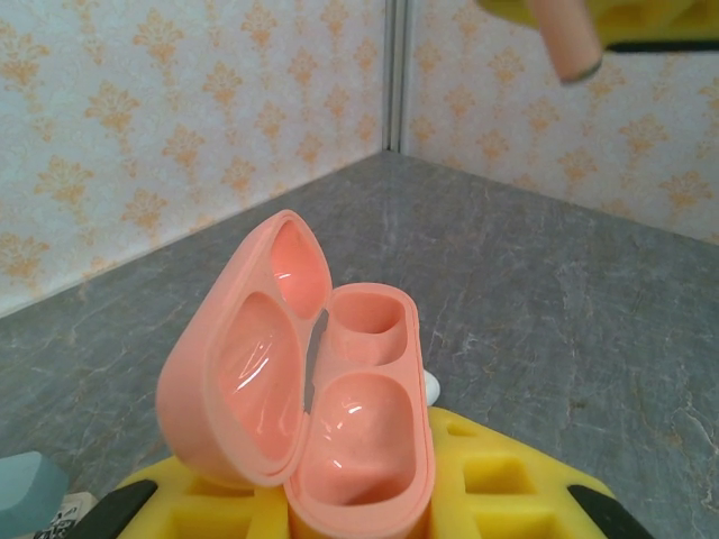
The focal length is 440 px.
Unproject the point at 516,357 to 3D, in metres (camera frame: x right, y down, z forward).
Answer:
(0.143, 0.077, 0.388)

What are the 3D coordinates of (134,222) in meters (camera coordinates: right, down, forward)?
(-0.273, -0.059, 0.546)

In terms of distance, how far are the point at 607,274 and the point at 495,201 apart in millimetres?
199

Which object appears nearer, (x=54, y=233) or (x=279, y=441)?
(x=279, y=441)

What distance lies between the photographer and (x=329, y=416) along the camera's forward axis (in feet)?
0.234

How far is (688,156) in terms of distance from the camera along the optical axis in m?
0.570

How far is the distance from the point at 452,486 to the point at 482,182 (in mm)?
686

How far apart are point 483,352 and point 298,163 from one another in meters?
0.457

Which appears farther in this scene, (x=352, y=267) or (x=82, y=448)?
(x=352, y=267)

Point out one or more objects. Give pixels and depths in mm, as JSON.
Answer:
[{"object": "open pink charging case", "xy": [337, 427], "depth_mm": 70}]

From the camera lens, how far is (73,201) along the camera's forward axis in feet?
1.592

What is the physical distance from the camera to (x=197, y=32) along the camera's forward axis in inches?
20.45

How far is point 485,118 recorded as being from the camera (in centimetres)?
73.2

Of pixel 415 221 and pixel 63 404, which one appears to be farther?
pixel 415 221

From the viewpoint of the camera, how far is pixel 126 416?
1.118 feet

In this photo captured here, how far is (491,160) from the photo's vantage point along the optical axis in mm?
758

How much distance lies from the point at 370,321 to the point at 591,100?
66.2cm

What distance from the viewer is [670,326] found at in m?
0.420
